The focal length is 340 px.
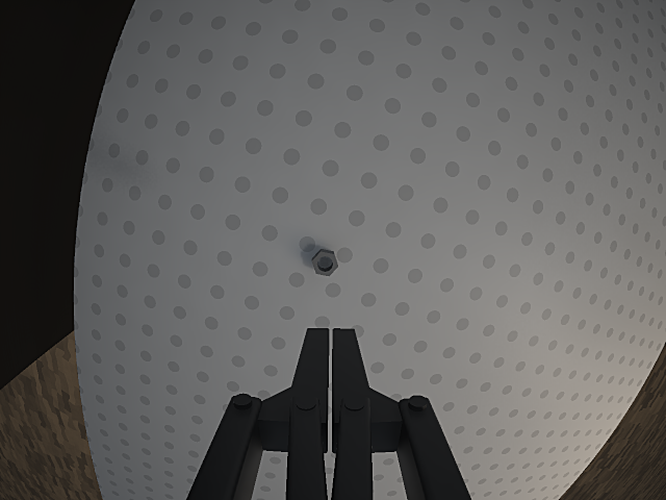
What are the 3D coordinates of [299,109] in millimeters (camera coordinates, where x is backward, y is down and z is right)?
(-212, -94, -23)

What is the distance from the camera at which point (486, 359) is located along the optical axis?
0.264 m

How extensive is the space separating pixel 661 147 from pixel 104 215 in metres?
0.528

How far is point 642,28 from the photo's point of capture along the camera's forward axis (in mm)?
190

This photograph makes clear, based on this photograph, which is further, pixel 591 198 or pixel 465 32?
pixel 591 198

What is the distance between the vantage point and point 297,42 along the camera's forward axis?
0.657 feet

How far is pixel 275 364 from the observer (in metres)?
0.257

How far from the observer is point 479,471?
30.4 centimetres

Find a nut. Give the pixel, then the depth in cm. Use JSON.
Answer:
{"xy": [325, 270], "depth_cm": 23.4}

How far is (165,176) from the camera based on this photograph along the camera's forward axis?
0.718 feet

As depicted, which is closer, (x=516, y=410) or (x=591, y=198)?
(x=591, y=198)

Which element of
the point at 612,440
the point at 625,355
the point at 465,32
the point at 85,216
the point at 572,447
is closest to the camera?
the point at 465,32

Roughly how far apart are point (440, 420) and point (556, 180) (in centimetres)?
23.5

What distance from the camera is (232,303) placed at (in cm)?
24.3

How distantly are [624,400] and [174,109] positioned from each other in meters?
0.590

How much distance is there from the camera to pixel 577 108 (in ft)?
0.702

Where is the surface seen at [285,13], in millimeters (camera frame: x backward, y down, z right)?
(-194, -165, -33)

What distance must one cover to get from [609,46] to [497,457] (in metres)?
0.441
